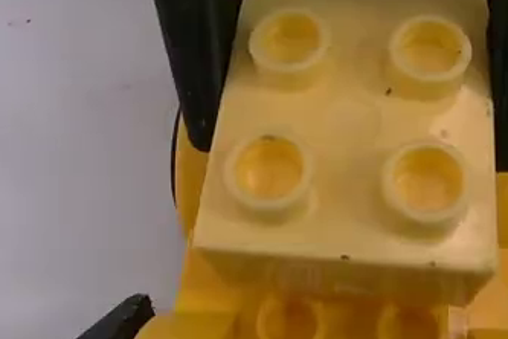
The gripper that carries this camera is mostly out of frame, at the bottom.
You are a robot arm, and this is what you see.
Query: Where do I need to move, side to side and up and down, to be pointing at the block at (x=350, y=182)?
Result: 0.1 centimeters to the right / 3.4 centimeters up
Query: What is the depth value of the block at (x=350, y=182)?
Result: 7.0 centimeters
